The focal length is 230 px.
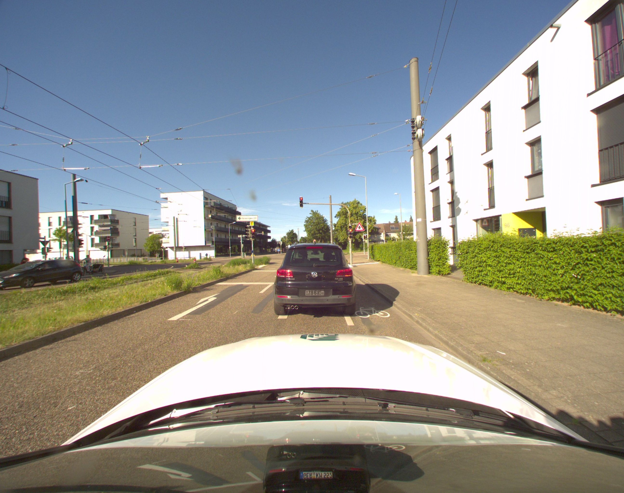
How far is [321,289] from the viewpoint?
4.90 m

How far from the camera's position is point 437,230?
56.2 ft

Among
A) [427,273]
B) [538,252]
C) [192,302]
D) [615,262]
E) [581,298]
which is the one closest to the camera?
[615,262]

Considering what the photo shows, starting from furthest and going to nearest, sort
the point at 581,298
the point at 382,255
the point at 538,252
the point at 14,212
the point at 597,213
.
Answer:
the point at 14,212 → the point at 382,255 → the point at 597,213 → the point at 538,252 → the point at 581,298

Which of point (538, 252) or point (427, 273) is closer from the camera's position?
point (538, 252)

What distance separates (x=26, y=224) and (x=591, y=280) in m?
35.7

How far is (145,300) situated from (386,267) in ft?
41.6

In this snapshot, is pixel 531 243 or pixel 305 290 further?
pixel 531 243

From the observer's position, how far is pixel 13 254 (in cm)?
2022

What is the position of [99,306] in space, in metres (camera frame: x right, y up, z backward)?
(-5.79, -1.61, -6.22)

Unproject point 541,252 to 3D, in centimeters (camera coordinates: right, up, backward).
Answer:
(528, -16, -548)

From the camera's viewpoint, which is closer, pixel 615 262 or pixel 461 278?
pixel 615 262

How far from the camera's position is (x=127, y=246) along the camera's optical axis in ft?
209

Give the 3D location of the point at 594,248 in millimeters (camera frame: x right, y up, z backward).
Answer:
(5223, -65, -4384)

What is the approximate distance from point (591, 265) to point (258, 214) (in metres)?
18.6

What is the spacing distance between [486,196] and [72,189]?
3587 centimetres

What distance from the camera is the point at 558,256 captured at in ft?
16.7

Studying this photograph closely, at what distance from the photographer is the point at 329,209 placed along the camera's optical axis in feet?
170

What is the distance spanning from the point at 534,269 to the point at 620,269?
1668mm

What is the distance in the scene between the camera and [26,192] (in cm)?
2126

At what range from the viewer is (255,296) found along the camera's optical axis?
7430mm

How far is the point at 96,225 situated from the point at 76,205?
153ft

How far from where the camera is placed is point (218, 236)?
64.0 m
